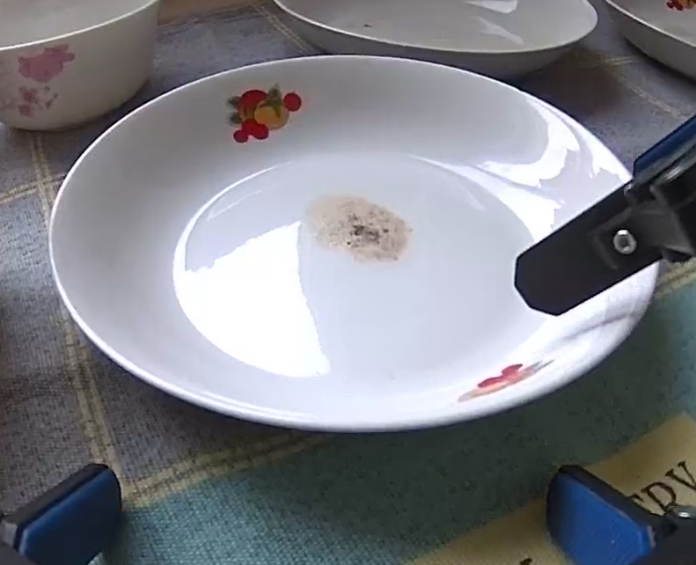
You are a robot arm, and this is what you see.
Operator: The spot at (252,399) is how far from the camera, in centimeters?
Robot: Roughly 15.0cm.
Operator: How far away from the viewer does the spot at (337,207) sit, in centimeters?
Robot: The camera is 22.4cm from the spot at (337,207).
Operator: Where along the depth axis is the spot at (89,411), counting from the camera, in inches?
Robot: Maybe 6.5in.
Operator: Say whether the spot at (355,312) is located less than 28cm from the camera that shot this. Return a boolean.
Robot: true
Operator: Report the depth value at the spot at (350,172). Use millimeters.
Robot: About 239mm.
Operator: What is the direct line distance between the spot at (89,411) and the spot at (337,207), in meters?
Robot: It's about 0.107m.
